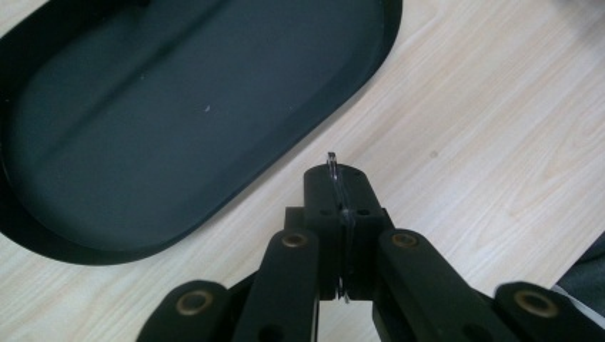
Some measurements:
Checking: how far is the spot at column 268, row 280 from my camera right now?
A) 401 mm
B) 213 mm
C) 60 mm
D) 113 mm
C)
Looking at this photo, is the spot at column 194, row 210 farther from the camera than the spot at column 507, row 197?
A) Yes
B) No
B)
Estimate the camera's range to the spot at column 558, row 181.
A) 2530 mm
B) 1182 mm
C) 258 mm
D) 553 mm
C)
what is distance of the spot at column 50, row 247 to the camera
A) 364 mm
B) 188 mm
B)
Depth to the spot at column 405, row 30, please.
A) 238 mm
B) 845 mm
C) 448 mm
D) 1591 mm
A)
